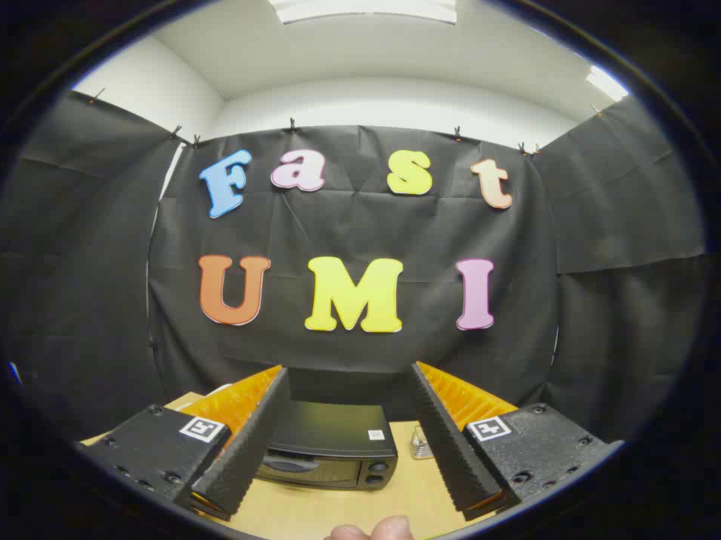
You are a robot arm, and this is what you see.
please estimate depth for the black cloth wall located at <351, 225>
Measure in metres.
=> 0.881 m
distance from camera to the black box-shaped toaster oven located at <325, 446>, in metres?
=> 0.332 m
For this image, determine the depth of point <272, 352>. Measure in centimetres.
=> 78.3 cm
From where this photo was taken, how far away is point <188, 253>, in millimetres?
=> 817 mm
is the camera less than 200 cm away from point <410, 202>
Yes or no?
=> Yes
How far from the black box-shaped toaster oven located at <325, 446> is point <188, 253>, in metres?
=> 0.934 m
